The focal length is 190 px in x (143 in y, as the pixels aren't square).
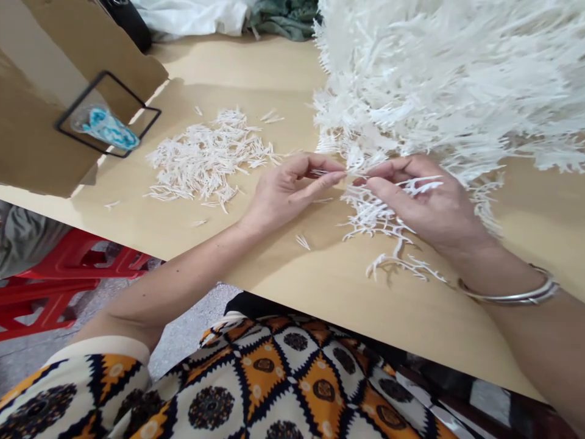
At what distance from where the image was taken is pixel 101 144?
0.976ft

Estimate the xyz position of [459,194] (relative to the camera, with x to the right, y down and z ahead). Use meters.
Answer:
(0.151, -0.031, 0.208)

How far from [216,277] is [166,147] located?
306 mm

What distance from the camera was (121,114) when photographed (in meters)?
0.310

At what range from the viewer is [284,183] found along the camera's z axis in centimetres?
20.6

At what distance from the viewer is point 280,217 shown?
0.709 feet

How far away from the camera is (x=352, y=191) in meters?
0.258

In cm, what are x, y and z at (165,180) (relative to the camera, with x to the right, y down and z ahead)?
(-21.5, -8.8, 29.0)

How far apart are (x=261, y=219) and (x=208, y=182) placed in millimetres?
149

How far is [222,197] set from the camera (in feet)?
0.934

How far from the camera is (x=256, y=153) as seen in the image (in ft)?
0.995

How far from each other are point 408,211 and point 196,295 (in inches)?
10.38

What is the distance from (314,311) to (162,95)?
56.6cm

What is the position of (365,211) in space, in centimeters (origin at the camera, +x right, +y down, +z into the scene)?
(8.6, -1.4, 25.5)

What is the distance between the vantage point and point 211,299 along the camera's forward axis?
0.958 meters

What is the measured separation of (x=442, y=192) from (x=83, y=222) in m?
0.512

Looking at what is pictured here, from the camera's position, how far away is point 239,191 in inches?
11.33

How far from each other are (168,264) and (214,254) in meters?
0.062
